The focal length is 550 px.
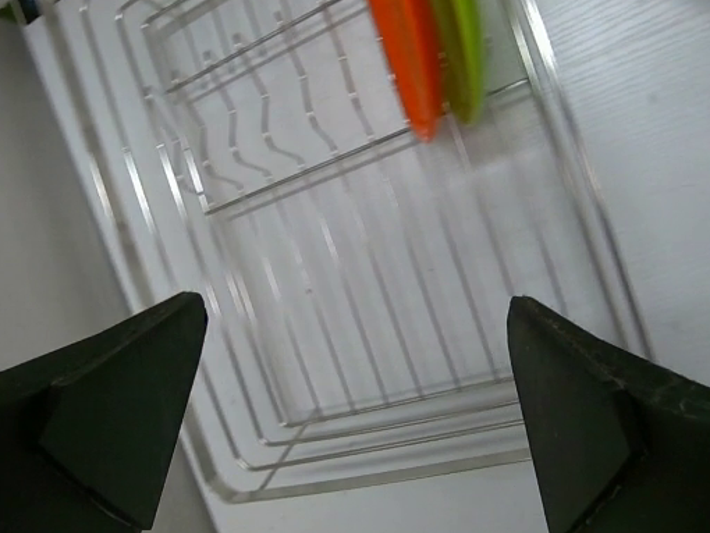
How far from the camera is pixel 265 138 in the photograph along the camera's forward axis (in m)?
0.459

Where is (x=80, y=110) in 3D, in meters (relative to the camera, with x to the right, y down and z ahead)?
(-0.269, -0.153, 0.534)

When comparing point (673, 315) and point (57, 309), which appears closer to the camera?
point (673, 315)

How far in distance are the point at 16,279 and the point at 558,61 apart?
48.9 centimetres

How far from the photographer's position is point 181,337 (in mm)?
136

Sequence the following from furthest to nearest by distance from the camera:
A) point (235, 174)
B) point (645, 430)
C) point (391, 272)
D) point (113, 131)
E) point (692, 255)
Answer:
point (113, 131)
point (235, 174)
point (391, 272)
point (692, 255)
point (645, 430)

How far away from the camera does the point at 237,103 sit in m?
0.464

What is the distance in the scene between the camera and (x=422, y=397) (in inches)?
17.42

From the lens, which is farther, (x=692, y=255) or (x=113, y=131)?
(x=113, y=131)

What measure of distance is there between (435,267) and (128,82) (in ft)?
1.088

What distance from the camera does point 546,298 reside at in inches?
15.48

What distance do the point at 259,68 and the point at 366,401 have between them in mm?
292

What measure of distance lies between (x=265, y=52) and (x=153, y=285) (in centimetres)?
24.5

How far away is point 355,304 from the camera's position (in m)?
0.453

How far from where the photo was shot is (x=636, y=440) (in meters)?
0.074

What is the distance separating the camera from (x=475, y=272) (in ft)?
1.343

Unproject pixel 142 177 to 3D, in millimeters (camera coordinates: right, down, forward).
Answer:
(-200, -84, 517)

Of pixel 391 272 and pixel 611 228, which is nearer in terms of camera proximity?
pixel 611 228

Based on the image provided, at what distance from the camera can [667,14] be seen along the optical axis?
333mm

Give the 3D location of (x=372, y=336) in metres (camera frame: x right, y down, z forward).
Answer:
(0.015, 0.057, 0.451)

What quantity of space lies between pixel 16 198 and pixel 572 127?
0.497 meters

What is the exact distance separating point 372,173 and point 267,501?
0.324 meters

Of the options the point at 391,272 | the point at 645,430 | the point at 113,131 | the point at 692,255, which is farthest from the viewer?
the point at 113,131
